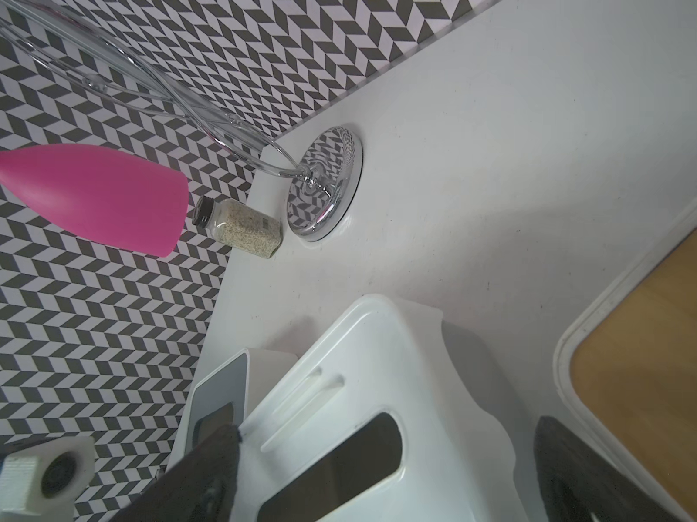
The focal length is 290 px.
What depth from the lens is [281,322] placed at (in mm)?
383

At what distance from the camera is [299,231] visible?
1.275 feet

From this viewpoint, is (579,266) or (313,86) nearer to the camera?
(579,266)

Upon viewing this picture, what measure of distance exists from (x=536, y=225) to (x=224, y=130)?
0.65 meters

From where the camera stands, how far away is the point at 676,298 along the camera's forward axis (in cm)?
8.9

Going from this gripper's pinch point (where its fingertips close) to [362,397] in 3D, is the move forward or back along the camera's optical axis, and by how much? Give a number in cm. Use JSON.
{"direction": "forward", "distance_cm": 4.6}

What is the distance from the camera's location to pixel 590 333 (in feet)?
0.34

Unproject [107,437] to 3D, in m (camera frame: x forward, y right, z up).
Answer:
(0.562, -0.453, -0.311)

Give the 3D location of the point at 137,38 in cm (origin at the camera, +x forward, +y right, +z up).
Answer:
(50.9, -34.9, 34.4)

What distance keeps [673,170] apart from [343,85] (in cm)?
41.3

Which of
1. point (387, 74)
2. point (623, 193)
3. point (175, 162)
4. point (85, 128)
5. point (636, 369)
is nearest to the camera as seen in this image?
point (636, 369)

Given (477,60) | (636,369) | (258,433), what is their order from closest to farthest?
(636,369)
(258,433)
(477,60)

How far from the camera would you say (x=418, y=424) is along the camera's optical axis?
0.11 metres

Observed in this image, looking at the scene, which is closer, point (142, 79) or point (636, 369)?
point (636, 369)

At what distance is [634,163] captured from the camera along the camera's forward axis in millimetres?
159

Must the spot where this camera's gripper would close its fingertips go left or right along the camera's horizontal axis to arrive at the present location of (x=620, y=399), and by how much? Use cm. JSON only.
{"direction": "right", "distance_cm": 8.1}

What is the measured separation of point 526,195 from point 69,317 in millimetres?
707

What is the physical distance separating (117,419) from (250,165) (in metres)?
0.54

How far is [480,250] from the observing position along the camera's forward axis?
8.31 inches

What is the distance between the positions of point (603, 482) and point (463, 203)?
20.1 cm

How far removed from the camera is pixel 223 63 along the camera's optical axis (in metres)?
0.50

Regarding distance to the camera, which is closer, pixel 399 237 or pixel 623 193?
pixel 623 193

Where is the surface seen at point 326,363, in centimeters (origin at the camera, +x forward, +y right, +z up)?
(16.0, -1.2, -5.3)

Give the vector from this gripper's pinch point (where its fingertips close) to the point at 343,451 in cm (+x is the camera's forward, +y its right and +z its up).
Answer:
(4.7, -1.1, -3.3)

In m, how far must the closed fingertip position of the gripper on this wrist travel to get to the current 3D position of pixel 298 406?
0.09

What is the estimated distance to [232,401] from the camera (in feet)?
0.98

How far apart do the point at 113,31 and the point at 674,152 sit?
728mm
